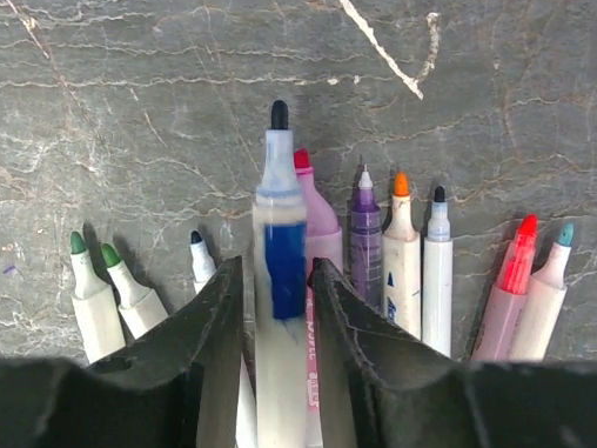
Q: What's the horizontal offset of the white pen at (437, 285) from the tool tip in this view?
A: right: 5 cm
